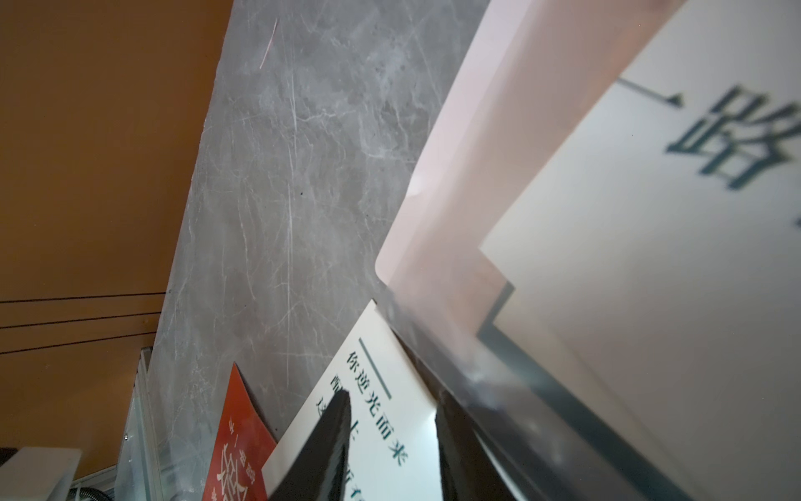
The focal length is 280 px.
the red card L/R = left
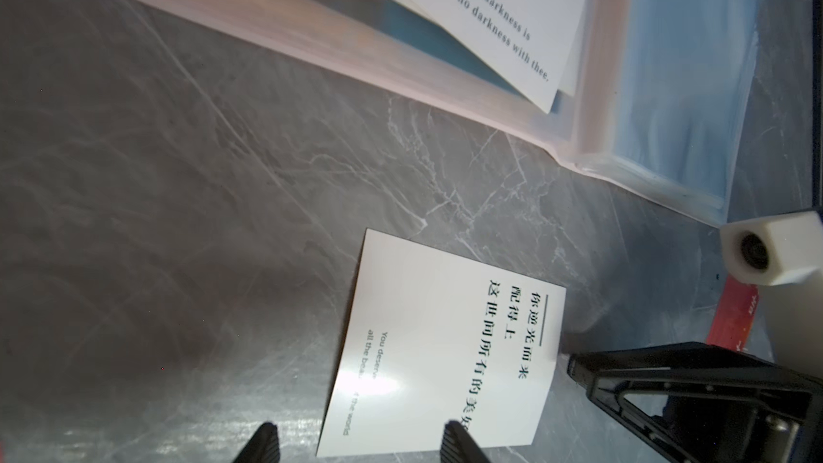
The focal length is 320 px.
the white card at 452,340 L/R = right
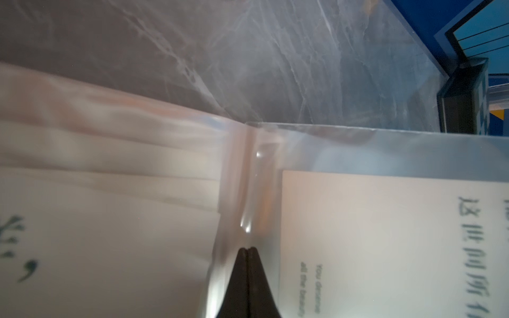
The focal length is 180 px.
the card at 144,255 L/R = left
